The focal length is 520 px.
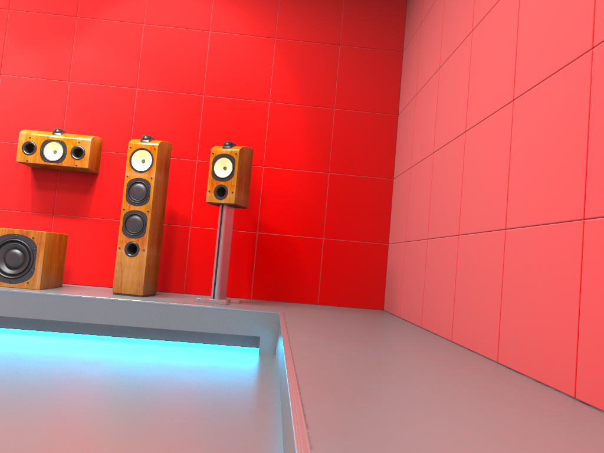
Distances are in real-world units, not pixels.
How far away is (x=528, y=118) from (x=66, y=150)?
304 centimetres

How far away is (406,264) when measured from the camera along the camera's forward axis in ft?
11.2

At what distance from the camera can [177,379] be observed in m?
2.30

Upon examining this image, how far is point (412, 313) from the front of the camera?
3.15 meters

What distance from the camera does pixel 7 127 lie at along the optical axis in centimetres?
386

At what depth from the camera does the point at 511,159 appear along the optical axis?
6.50 feet

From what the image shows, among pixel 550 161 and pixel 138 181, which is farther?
pixel 138 181

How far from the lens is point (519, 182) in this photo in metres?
1.90

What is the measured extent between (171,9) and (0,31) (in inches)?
50.0

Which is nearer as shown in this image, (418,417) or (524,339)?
(418,417)

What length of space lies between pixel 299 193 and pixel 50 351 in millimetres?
2017

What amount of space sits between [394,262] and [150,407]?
2.25m

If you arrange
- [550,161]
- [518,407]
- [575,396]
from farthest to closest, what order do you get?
[550,161]
[575,396]
[518,407]

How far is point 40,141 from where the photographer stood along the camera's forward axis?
143 inches

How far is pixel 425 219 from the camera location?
120 inches

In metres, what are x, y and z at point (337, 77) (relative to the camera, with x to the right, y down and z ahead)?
(0.27, -1.15, 4.03)

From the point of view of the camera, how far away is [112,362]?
253 centimetres

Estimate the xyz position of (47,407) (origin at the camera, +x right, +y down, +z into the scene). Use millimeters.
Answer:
(-857, 611, 1761)

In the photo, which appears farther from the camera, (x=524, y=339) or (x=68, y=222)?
(x=68, y=222)

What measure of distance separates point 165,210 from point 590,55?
9.95 feet

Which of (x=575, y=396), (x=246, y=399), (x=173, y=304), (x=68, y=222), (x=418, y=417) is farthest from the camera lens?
(x=68, y=222)

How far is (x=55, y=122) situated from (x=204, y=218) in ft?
4.32

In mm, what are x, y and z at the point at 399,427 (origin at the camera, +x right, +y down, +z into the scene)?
(195, 403, 1045)
